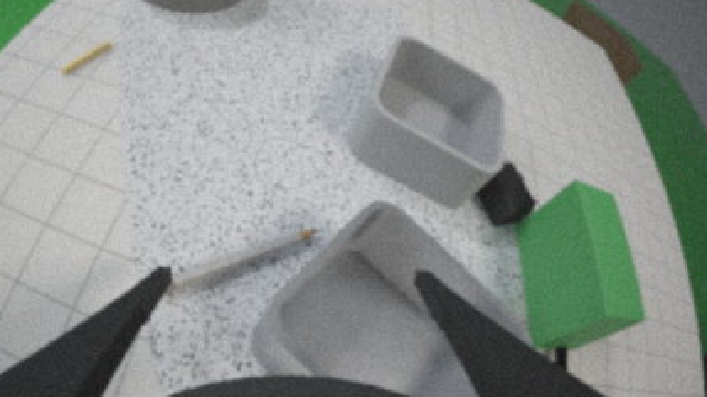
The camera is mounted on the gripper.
Prompt: How much further along its pointing direction must the tool tip go to reach the level of the bin at <379, 318>? [cm] Leave out the unit.
Response: 4.3

Prompt: To get my fingers lined up with the driver bit, which way and how far do I move sideways? [cm] Leave out the unit. Use signs: + is left.
Response: 14.8

Prompt: How far forward of the tool tip is the block, along the tool axis? [cm] Leave out the unit.
Response: 4.0

